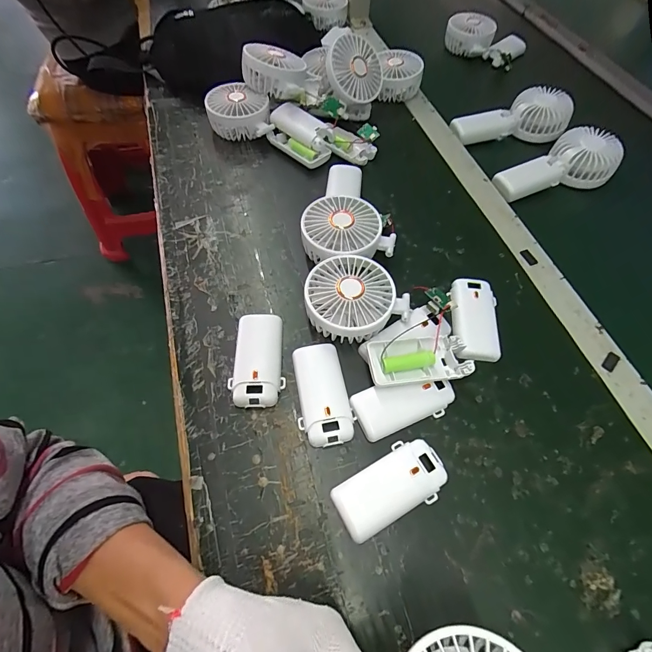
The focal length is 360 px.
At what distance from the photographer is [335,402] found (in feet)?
1.055

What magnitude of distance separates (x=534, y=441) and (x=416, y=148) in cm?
41.9

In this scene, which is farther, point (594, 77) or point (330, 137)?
point (594, 77)

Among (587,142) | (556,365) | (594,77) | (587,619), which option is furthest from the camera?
(594,77)

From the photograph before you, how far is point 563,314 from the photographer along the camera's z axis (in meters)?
0.395

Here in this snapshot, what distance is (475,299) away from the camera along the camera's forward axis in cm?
38.7

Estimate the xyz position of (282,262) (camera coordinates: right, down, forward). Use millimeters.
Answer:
(-50, -73, 418)

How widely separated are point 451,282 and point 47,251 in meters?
1.633

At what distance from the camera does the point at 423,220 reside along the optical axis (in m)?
0.462

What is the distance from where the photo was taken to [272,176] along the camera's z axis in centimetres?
49.0

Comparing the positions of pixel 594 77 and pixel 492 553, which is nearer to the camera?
pixel 492 553

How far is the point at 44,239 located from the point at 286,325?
157.3cm

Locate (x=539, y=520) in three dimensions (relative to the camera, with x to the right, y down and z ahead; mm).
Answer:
(174, 158, 295)

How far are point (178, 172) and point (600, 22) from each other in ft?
4.523

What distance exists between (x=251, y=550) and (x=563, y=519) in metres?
0.252

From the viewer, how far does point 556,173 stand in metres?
0.511

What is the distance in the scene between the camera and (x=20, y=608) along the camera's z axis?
0.220 metres

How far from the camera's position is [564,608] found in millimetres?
267

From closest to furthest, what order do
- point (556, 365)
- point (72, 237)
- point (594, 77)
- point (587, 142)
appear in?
point (556, 365) → point (587, 142) → point (594, 77) → point (72, 237)

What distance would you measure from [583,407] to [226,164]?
1.684 ft

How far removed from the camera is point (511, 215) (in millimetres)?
472

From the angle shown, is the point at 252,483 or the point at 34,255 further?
the point at 34,255

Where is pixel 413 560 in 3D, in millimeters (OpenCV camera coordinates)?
(67, 179, 277)
